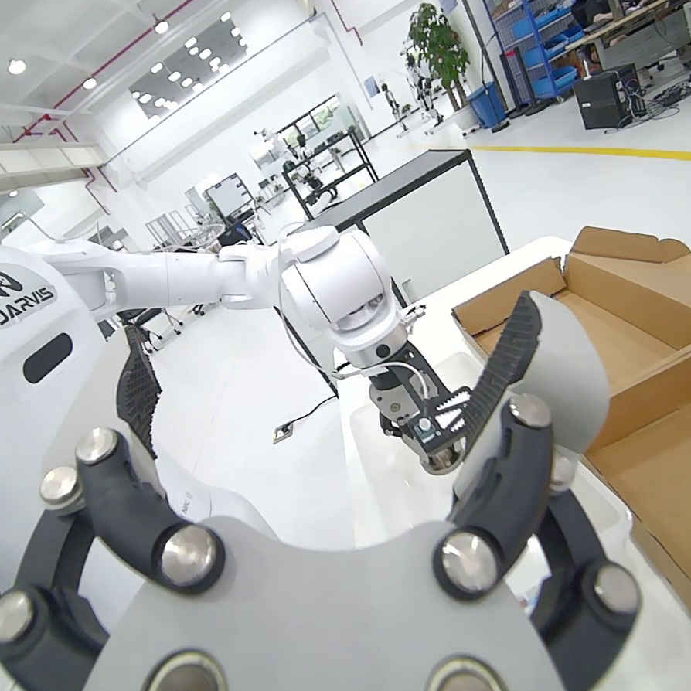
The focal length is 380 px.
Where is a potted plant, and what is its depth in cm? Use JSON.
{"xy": [440, 45], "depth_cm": 416.8}
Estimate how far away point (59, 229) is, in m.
5.978
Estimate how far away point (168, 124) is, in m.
5.992
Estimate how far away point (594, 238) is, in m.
0.659
